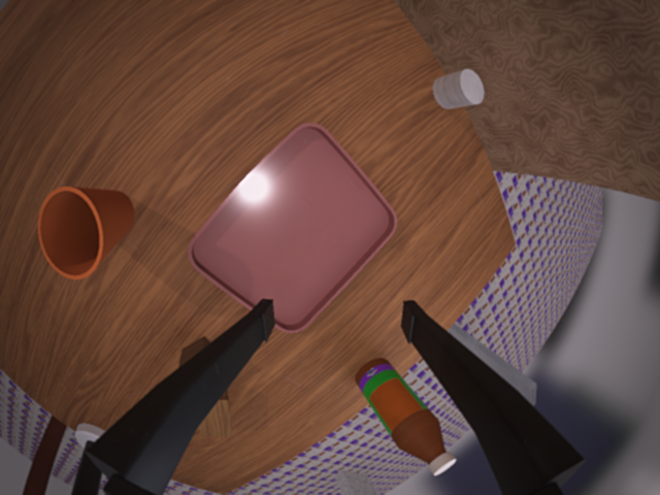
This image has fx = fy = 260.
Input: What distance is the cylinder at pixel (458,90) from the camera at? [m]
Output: The depth is 0.228 m.
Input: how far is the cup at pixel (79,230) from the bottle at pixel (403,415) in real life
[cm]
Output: About 38.3 cm.
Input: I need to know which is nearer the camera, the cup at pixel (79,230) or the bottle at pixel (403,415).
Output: Should be the cup.
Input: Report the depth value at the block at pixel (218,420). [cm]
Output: The depth is 24.8 cm.
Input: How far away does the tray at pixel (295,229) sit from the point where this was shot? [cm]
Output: Somewhere near 25.4 cm.
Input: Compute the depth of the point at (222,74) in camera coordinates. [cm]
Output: Roughly 19.0 cm.
